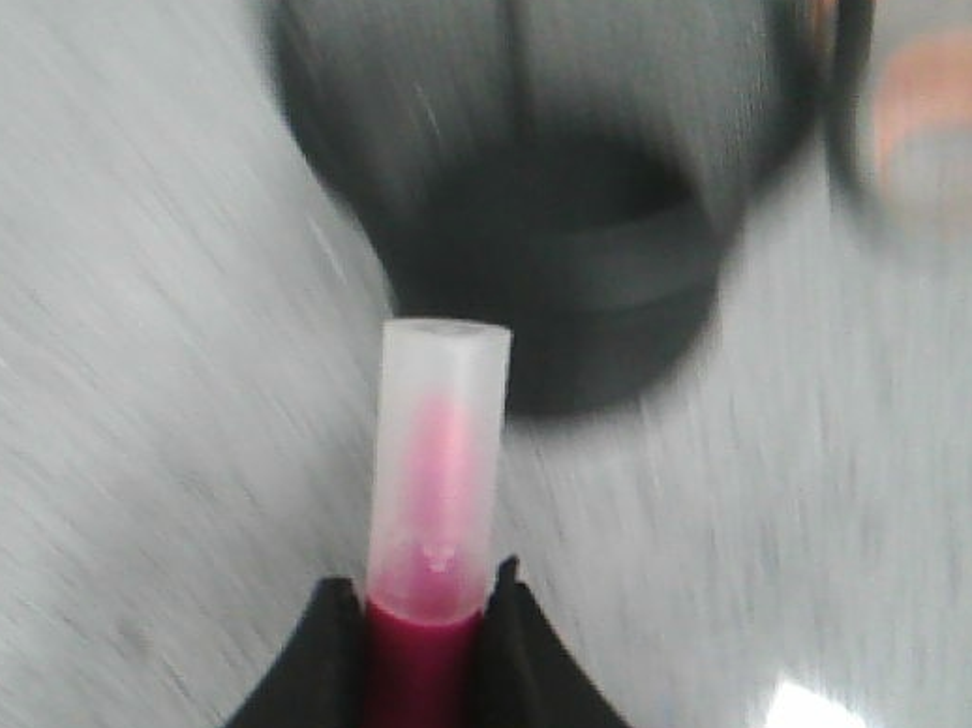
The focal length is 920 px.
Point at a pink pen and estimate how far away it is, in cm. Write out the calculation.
Location: (443, 366)
Edges: (366, 594), (482, 603)
Span in pixels = √((482 − 366)² + (603 − 594)²) = 116 px
Real span ≈ 1.3 cm
Distance = focal length × real span / span in pixels = 920 × 1.3 / 116 = 10.3 cm
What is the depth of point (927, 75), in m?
0.230
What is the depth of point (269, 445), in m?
0.227
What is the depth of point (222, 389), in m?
0.233
